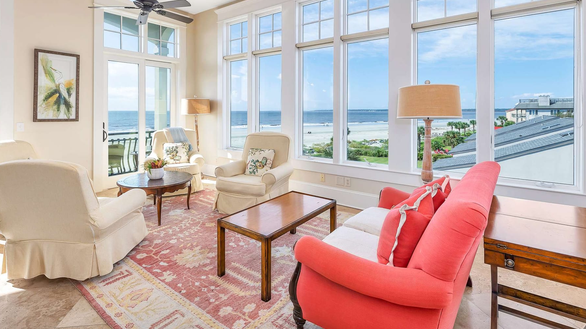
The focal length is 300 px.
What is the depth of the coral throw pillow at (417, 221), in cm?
135.3
